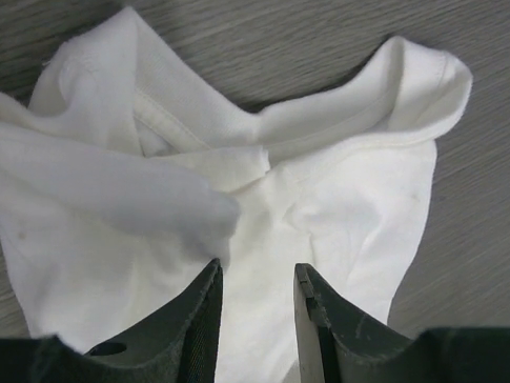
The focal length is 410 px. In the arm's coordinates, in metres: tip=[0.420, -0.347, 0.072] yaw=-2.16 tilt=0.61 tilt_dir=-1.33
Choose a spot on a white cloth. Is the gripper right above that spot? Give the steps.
White cloth: pixel (133, 178)
Going straight down, the gripper lands at: (236, 237)
Gap right in the image ≈ -0.039 m
Gap up in the image ≈ 0.034 m
Image right, in the arm's axes = (cos(yaw), sin(yaw)) = (cos(-2.16), sin(-2.16)) = (-0.556, -0.831)
Image up, in the arm's axes = (-sin(yaw), cos(yaw)) = (0.831, -0.556)
Move = gap right · image right + gap up · image up = -0.039 · (-0.556, -0.831) + 0.034 · (0.831, -0.556) = (0.050, 0.014) m
Goal = tip + move = (0.420, -0.347) + (0.050, 0.014) = (0.470, -0.333) m
Length of the move = √(0.050² + 0.014²) = 0.052 m
Lined up (within 0.02 m)? 0.052 ≥ 0.02, so no
